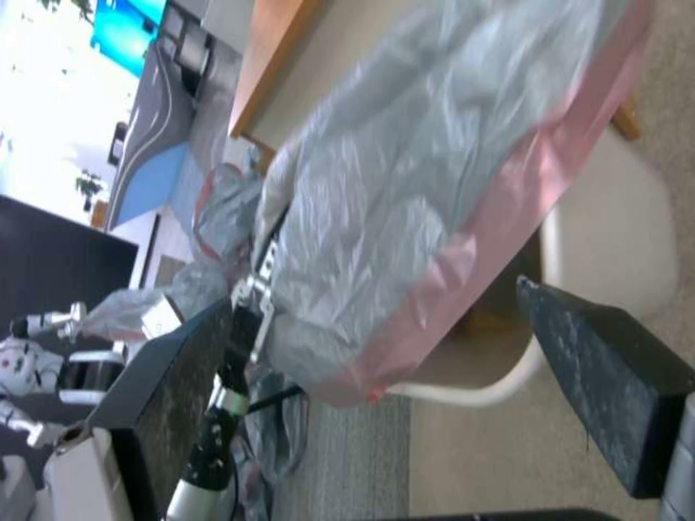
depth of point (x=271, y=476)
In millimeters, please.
around 946mm

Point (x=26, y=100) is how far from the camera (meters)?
around 4.830m

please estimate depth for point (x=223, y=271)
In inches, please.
around 42.6in

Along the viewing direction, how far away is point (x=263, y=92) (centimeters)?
around 47.5cm

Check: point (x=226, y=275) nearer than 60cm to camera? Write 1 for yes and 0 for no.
0

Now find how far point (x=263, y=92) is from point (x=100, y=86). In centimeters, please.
around 620.7cm

